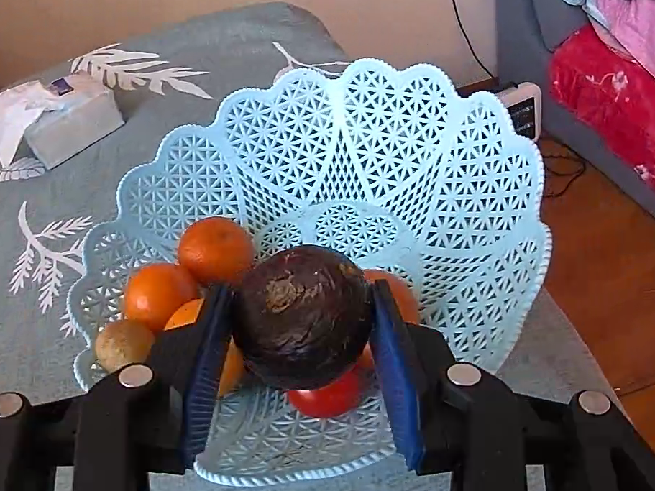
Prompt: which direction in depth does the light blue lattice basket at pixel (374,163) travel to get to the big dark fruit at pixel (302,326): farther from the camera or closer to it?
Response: closer

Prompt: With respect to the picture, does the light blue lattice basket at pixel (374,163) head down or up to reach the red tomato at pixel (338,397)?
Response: down

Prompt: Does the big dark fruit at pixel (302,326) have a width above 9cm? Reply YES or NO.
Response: NO

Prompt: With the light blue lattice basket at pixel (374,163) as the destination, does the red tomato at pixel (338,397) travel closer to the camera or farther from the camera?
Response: farther

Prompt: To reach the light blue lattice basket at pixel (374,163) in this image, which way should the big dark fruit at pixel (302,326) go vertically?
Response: up

